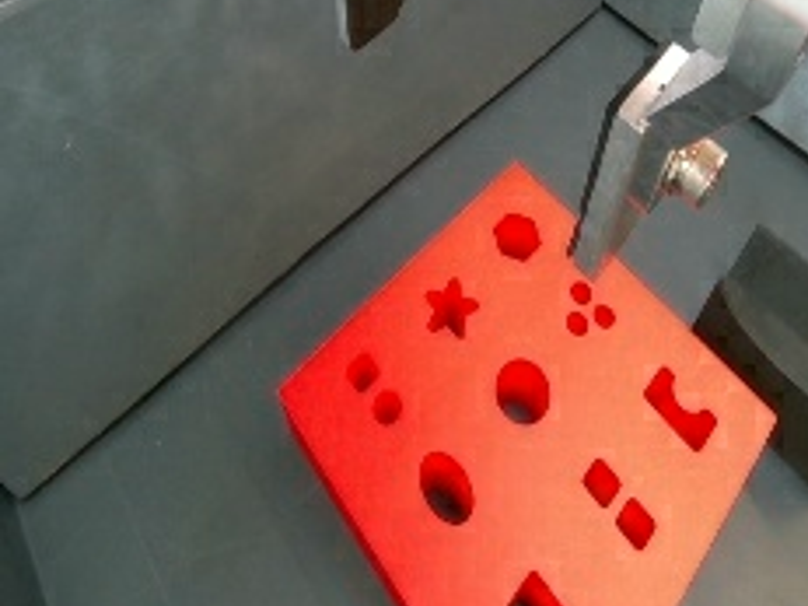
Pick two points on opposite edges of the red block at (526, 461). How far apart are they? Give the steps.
True size: about 22.6 cm
Endpoints: (394, 594), (671, 317)
Size in pixels = sqrt((671 - 394)^2 + (594 - 317)^2) = 392 px
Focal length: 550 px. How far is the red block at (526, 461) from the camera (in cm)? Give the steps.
Depth = focal length * true size / size in pixels = 550 * 22.6 / 392 = 31.7 cm
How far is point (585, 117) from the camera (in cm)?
54.9
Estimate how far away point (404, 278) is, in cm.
39.1
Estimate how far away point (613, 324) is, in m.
0.376
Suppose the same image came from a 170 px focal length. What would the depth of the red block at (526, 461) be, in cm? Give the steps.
Depth = focal length * true size / size in pixels = 170 * 22.6 / 392 = 9.8 cm
